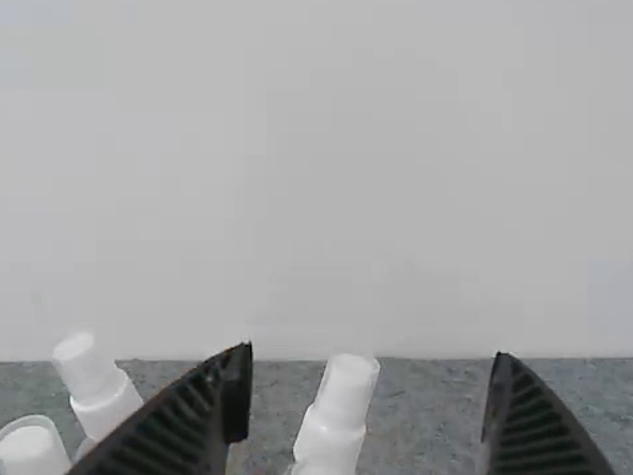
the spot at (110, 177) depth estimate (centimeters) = 37
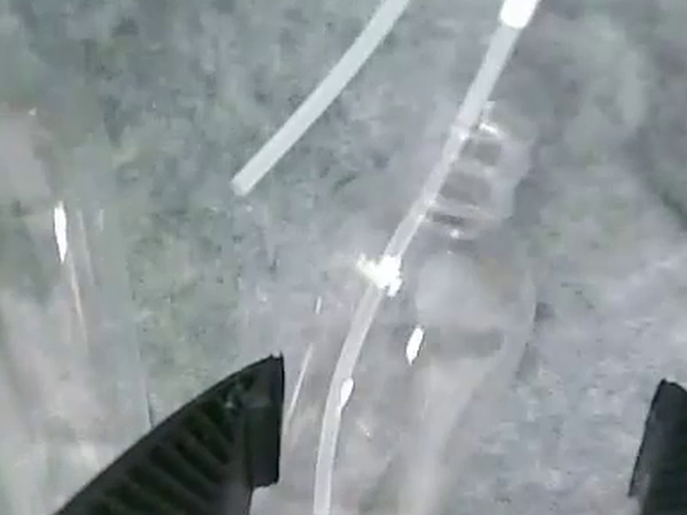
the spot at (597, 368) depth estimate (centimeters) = 17
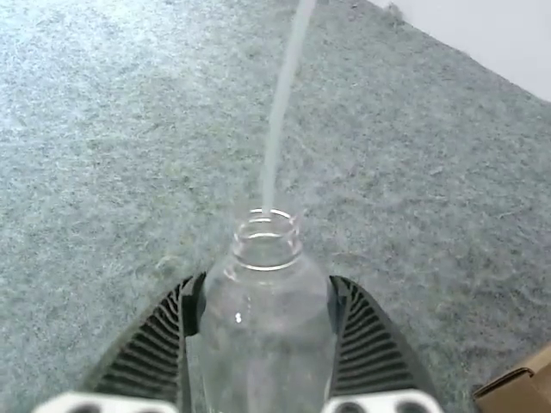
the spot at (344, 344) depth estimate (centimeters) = 9
